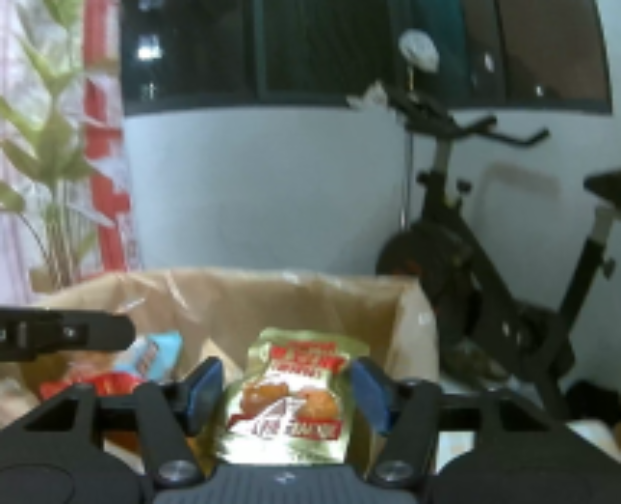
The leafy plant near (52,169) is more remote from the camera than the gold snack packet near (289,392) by 45 centimeters.
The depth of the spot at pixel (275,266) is 133 centimeters.
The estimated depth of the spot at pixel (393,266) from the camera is 140 centimeters.
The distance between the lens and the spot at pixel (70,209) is 62 centimeters.
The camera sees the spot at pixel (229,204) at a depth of 120 centimeters.
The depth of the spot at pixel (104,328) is 21 centimeters.
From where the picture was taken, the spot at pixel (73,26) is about 55 centimeters away.
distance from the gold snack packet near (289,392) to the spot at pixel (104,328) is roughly 15 centimeters
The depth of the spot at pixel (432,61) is 140 centimeters.
